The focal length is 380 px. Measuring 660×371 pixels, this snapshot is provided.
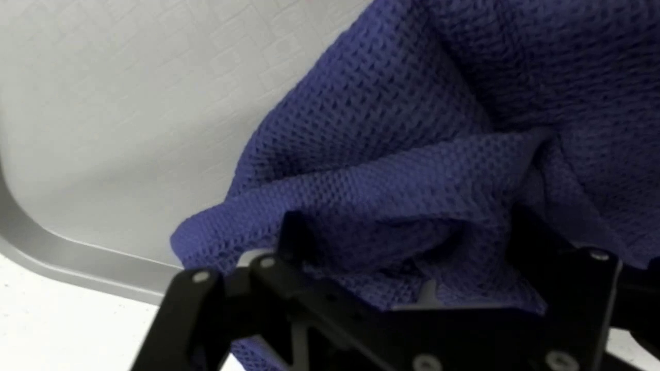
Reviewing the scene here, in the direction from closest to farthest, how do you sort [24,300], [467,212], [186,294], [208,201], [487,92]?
[186,294], [467,212], [487,92], [208,201], [24,300]

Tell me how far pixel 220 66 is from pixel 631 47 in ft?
0.517

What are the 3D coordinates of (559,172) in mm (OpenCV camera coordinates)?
(92, -4, 152)

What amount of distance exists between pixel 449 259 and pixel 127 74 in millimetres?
164

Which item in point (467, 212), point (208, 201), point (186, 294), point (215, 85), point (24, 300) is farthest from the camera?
point (24, 300)

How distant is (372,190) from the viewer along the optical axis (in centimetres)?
13.8

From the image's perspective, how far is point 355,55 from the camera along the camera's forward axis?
5.14 inches

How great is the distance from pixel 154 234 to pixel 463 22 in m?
0.193

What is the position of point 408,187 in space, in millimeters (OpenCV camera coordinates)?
(26, 2, 132)

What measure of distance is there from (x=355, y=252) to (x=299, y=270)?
0.043 meters

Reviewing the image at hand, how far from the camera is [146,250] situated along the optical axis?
0.742 feet

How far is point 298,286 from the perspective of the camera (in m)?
0.098

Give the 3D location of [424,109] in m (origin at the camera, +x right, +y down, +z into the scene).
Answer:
(0.032, -0.026, 0.134)

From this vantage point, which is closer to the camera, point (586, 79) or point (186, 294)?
point (186, 294)

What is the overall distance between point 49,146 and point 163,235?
7.4 centimetres

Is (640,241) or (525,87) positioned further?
(640,241)

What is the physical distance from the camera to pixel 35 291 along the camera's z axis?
256 mm

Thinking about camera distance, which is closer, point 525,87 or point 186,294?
point 186,294

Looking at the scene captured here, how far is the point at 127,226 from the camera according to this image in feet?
0.717

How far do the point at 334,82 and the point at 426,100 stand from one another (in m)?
0.033

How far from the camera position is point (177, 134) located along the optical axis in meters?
0.186

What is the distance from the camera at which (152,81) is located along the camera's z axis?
174 millimetres

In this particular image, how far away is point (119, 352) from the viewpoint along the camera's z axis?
11.05 inches
